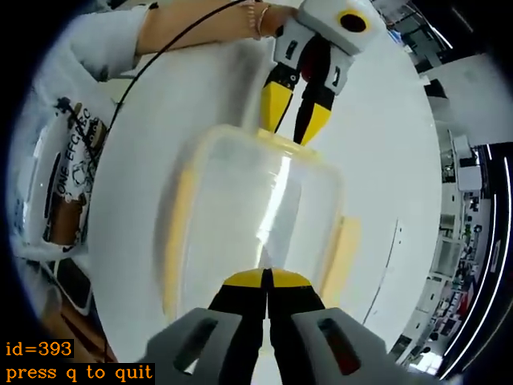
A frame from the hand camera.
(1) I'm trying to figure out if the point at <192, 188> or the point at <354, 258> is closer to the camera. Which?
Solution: the point at <192, 188>
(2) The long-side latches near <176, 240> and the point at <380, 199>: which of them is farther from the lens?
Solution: the point at <380, 199>
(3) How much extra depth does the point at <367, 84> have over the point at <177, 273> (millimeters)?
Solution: 132 millimetres
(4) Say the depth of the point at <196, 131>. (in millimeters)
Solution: 177 millimetres
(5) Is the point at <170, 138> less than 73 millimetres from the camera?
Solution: no
